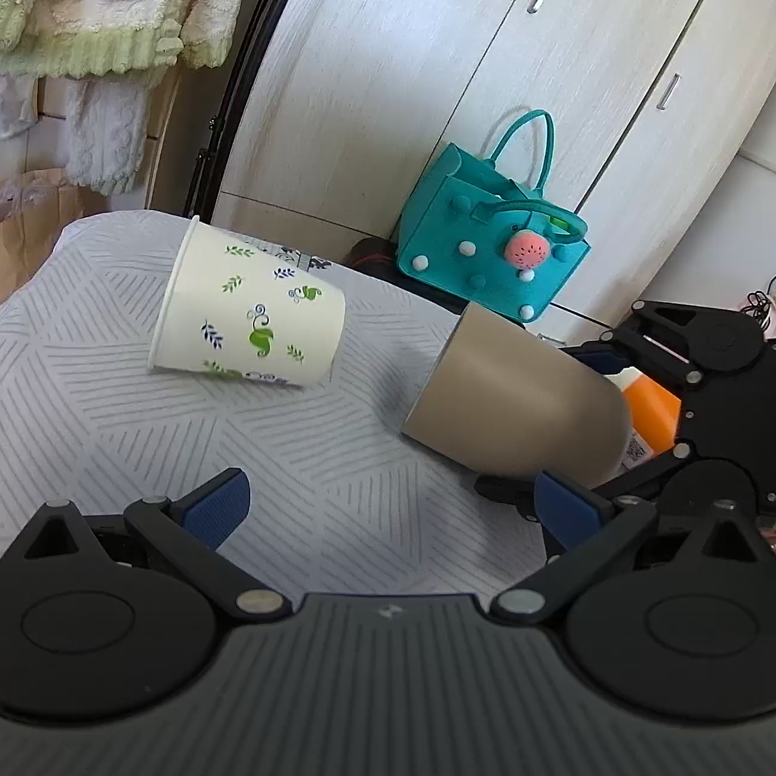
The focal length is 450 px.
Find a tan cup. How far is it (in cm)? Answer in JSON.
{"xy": [506, 405], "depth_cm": 19.0}
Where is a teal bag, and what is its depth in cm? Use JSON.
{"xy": [476, 233], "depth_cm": 66.6}
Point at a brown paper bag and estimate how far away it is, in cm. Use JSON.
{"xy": [28, 233], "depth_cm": 56.5}
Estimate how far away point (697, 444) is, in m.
0.143
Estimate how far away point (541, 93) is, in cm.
68.3
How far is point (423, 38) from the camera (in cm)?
60.2
